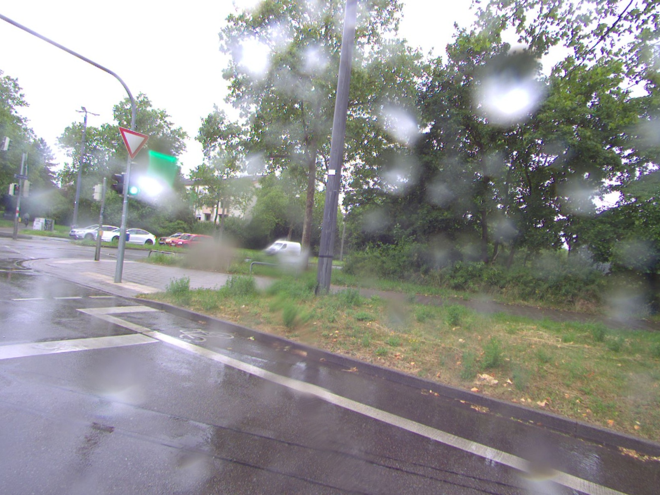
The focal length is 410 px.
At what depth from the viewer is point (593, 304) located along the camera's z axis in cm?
1275

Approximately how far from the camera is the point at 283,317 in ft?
23.9

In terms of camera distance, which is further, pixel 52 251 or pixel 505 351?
pixel 52 251

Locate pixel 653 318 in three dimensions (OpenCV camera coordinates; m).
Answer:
(9.81, 2.08, 12.01)

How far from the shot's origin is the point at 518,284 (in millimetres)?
14180

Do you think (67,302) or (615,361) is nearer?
(615,361)

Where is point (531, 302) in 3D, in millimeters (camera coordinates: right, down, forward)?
(6749, 1763, 13422)

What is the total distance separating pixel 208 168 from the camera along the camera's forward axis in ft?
164

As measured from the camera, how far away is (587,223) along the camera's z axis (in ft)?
46.0

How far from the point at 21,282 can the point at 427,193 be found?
1447 cm

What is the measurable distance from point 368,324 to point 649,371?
4.28m

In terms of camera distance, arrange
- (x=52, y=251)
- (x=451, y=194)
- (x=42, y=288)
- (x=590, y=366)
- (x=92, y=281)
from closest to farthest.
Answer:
(x=590, y=366), (x=42, y=288), (x=92, y=281), (x=451, y=194), (x=52, y=251)

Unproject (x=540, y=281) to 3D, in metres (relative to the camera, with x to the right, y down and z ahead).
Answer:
(7.29, 1.15, 13.86)

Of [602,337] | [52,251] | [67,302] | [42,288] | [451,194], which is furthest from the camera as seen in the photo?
[52,251]

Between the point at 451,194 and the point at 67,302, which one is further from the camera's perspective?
the point at 451,194

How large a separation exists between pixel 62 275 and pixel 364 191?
23.0 meters

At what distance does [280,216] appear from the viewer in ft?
219

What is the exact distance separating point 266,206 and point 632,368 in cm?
5819

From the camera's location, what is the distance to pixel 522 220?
58.1 feet

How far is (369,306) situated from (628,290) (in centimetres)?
928

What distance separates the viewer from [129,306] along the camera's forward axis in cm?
832

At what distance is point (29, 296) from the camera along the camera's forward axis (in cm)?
803

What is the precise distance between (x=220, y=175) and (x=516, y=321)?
156 ft
